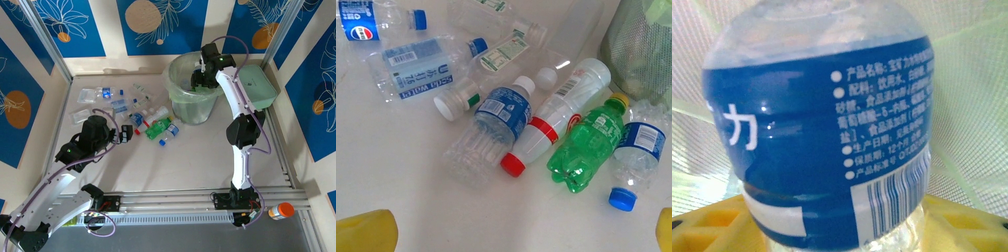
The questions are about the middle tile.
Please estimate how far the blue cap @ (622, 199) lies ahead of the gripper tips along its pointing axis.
Around 177 millimetres.
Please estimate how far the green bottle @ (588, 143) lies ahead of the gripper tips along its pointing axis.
Around 212 millimetres.
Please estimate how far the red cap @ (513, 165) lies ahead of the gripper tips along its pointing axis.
Around 198 millimetres.
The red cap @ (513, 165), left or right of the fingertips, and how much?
14 millimetres to the left.
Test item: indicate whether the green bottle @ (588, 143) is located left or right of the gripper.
Right.
